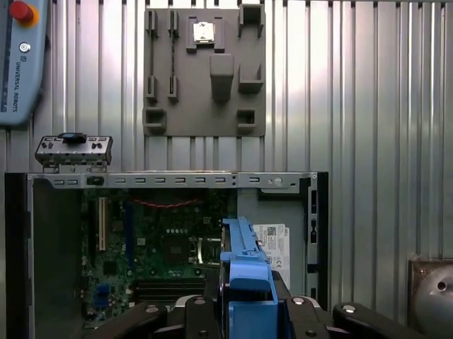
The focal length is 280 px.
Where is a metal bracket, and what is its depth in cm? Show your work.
Position in the image: (66, 152)
Opposite edges: (35, 152), (110, 152)
Span in pixels = 110 - 35 = 75 px
Physical span ≈ 9.2 cm
Distance = focal length · physical span / span in pixels = 280 · 9.2 / 75 = 34.3 cm
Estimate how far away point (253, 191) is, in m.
0.33
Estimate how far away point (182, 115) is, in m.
0.47
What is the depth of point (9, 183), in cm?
30.5
